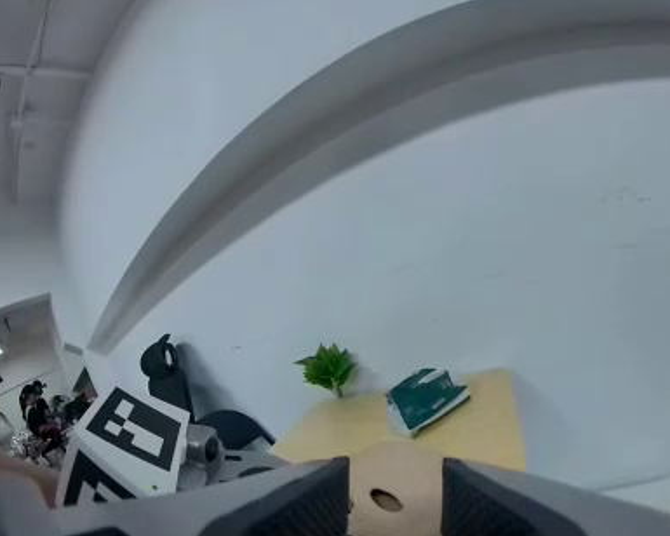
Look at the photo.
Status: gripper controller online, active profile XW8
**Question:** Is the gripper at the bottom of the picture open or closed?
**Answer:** Open, at least partly

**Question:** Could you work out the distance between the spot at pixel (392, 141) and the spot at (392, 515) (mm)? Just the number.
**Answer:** 716

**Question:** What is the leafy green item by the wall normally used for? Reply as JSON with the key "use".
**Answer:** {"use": "decoration"}

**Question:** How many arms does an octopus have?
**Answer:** Eight arms

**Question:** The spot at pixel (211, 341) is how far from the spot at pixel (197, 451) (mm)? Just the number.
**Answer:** 1082

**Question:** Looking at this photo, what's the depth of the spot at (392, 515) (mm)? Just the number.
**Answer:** 191

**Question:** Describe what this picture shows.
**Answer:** A wide-angle view from a gripper shows a pale wooden surface against a white wall, with a leafy green plant and a dark green and white packet on it, and white panels with black square markers to the left.

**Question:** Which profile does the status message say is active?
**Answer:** XW8

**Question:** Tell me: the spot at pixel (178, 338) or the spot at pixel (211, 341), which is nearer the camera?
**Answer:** spot at pixel (211, 341)

